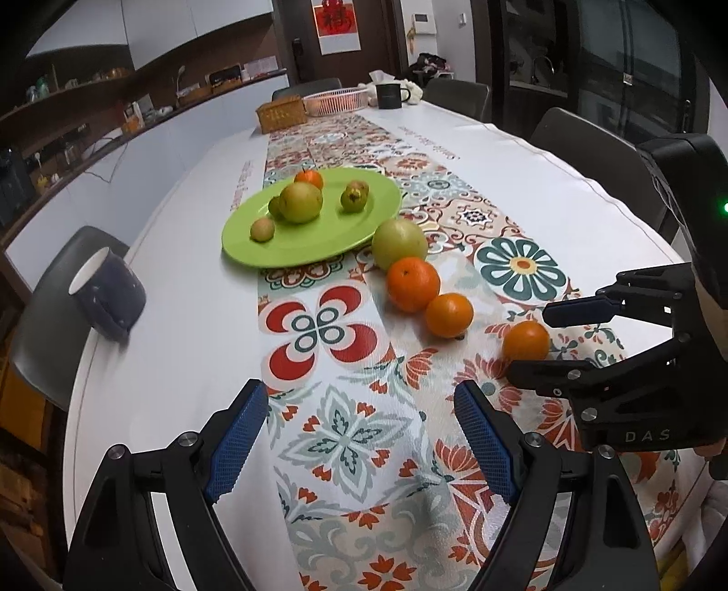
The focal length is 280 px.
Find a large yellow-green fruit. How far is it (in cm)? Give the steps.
Pixel: (398, 238)
Endpoints: (372, 249), (424, 234)
Apparent size = √((424 − 372)² + (249 − 234)²) = 54 px
Physical size ≈ 4.6 cm
Depth = focal length × physical size ÷ apparent size = 280 × 4.6 ÷ 54 = 23.9 cm
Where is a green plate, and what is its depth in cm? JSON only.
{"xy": [335, 232], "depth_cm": 29.1}
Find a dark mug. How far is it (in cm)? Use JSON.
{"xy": [387, 93], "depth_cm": 73.8}
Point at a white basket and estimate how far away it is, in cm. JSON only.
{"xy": [345, 99], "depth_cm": 76.2}
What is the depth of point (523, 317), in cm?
20.0
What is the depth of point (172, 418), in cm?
17.9
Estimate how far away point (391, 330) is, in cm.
20.9
